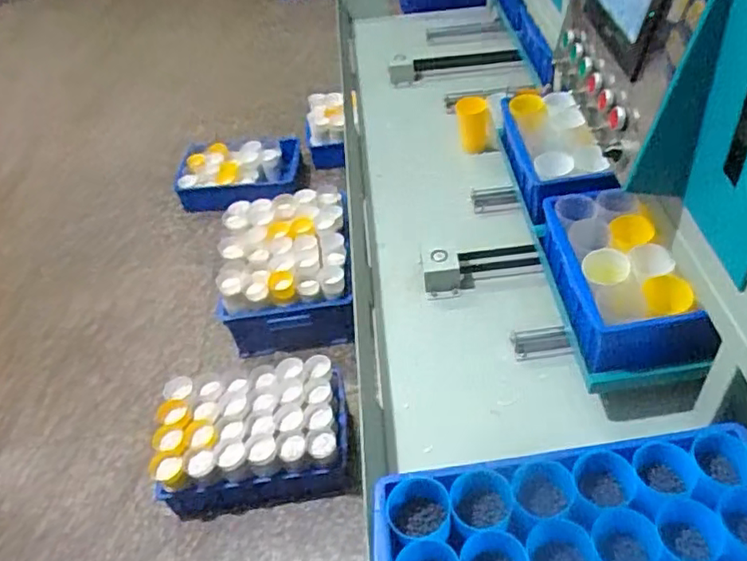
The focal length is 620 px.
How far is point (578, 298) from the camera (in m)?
0.83
